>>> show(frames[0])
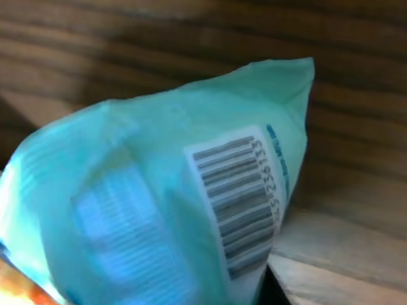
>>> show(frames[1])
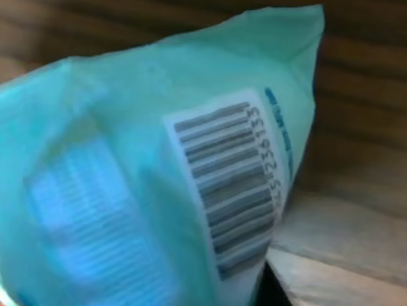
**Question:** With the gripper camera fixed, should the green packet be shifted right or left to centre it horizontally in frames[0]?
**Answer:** right

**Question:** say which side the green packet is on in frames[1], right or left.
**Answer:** left

